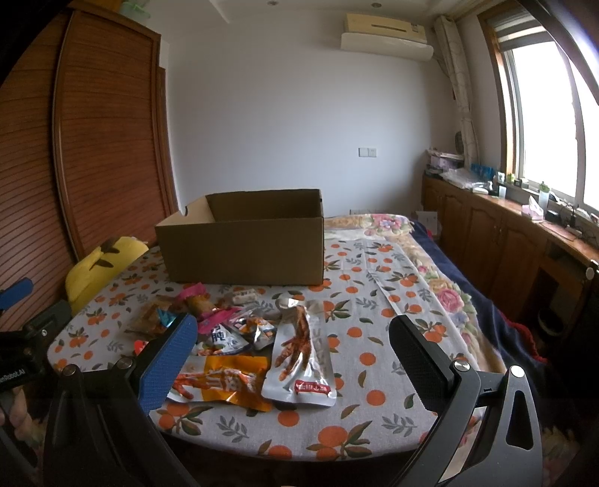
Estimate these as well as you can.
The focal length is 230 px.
Measured from the camera, point (368, 180) is 2064 mm away.
Comparing the orange pack seen at (225, 382) with the floral quilt seen at (450, 300), the object at greater depth is the floral quilt.
The depth of point (474, 260) is 1255 mm.
The camera is separated from point (325, 69) by 1641 mm.
From where the picture was taken, point (208, 293) is about 391 mm away.
Between the orange pack seen at (225, 382) and the floral quilt seen at (450, 300), the distance is 792 mm.
Between point (315, 430) and point (373, 366), the one that comes first in depth is point (315, 430).
